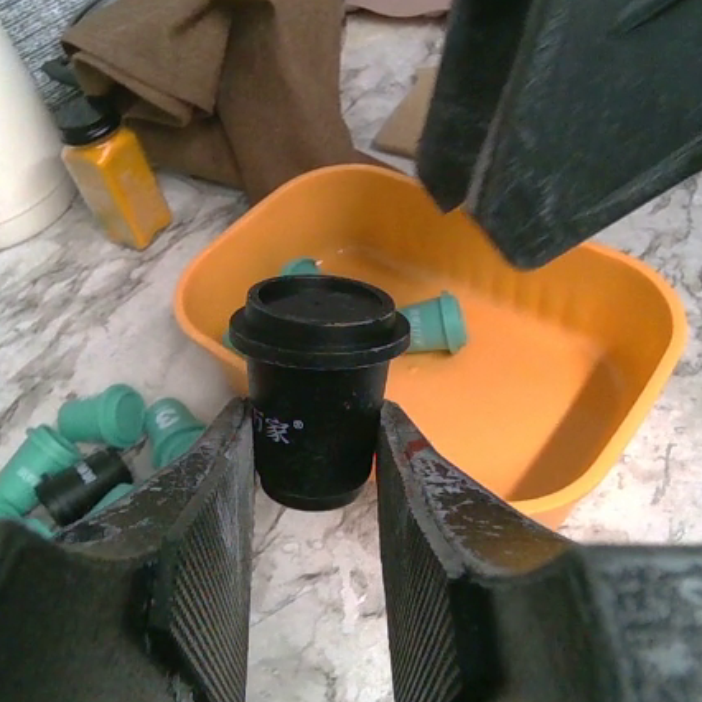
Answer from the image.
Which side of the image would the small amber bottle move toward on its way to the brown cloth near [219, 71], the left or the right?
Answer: Right
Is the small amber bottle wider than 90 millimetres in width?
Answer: No
